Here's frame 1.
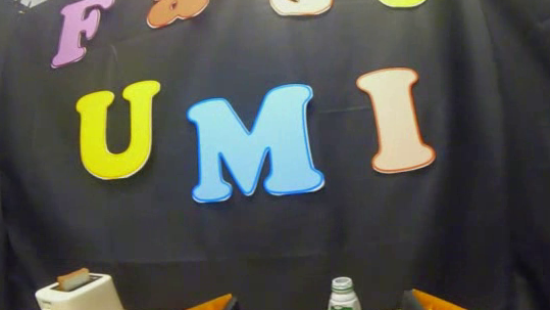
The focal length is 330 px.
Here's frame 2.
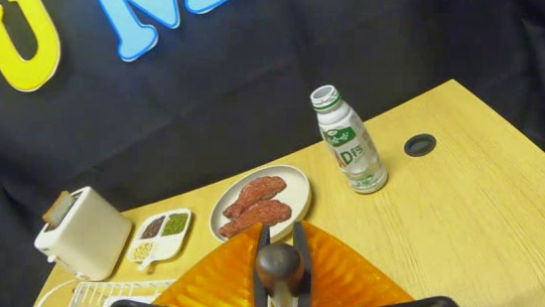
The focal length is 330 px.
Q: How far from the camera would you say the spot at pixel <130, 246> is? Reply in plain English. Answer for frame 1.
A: It's about 83.7 cm away.
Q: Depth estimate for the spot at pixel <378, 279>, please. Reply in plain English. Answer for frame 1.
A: Around 73.9 cm.
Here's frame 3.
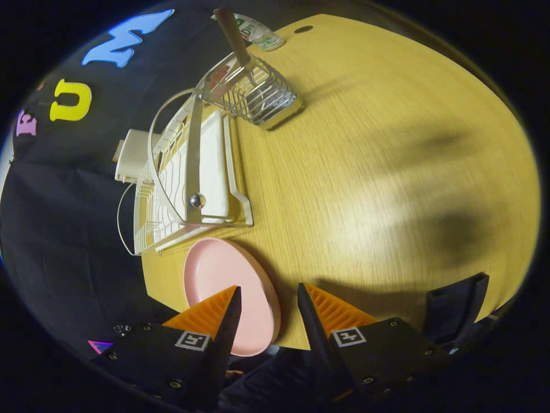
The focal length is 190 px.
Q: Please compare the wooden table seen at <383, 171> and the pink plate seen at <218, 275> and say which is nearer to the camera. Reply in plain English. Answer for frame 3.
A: Pretty sure it's the wooden table.
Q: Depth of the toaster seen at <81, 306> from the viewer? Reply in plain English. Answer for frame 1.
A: The toaster seen at <81, 306> sits about 56.3 cm away.
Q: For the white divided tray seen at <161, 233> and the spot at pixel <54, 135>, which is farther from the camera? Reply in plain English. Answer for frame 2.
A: Probably the spot at pixel <54, 135>.
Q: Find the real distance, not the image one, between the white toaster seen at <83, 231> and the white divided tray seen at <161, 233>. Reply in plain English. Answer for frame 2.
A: Straight line: 16.4 cm.
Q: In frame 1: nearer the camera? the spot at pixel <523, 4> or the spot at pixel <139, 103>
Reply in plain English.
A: The spot at pixel <523, 4> is closer.
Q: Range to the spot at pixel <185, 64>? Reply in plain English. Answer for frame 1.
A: Roughly 91.7 cm.
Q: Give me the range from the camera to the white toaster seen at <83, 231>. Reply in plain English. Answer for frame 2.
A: It's about 57.0 cm away.
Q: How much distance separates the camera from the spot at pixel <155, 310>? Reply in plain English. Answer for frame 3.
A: The depth is 83.0 cm.
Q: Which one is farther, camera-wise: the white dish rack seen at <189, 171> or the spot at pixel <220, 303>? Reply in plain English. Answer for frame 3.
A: It's the white dish rack seen at <189, 171>.
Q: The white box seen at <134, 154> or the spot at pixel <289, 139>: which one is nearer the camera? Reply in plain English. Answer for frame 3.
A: The closer one is the spot at pixel <289, 139>.
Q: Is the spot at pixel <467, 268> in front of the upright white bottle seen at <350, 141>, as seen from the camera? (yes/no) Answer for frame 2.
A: Yes
